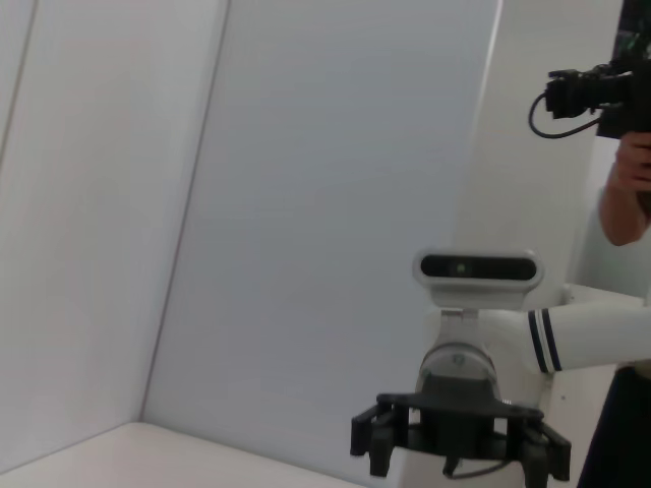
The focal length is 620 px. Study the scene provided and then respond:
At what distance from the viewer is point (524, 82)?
164.0cm

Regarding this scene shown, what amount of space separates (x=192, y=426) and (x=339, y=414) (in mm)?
211

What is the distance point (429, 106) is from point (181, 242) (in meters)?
0.391

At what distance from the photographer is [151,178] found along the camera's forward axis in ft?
2.543

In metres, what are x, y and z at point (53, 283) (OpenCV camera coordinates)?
(-0.272, 0.037, 0.641)

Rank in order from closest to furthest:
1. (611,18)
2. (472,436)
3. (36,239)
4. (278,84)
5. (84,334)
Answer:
1. (472,436)
2. (36,239)
3. (84,334)
4. (278,84)
5. (611,18)

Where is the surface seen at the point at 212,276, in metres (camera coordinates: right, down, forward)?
(-0.150, 0.041, 0.873)

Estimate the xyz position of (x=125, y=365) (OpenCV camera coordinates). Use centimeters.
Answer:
(-25.5, 15.7, 82.4)

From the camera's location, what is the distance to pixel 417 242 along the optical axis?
0.823 m

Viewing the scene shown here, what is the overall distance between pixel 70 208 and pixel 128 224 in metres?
0.113

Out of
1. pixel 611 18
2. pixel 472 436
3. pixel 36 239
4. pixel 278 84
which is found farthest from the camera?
pixel 611 18

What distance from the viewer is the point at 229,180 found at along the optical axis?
0.869 meters

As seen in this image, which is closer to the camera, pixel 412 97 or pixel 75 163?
pixel 75 163

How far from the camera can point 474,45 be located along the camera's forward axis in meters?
0.818

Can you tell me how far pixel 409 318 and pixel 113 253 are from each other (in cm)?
38.4

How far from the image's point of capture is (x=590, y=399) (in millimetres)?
1551

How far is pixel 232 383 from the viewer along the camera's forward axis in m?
0.868

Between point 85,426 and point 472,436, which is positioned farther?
point 85,426

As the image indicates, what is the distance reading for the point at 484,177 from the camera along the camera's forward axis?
1.646 meters

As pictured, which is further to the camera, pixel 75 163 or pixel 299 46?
pixel 299 46

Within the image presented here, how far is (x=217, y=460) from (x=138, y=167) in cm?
39.0

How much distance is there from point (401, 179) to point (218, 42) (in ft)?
1.043

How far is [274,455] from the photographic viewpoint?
0.851 meters
